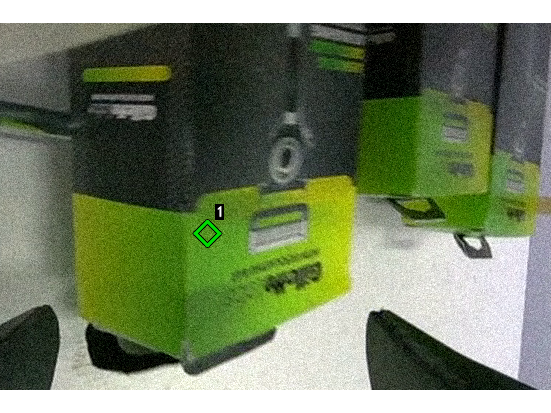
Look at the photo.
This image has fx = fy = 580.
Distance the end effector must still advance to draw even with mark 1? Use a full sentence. Depth-wise, along the approach, mark 1 lies in front of the fingers by 3.0 centimetres.
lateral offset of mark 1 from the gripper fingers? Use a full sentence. I need to move sideways to line up with mark 1, and the move is 0.3 centimetres to the left.
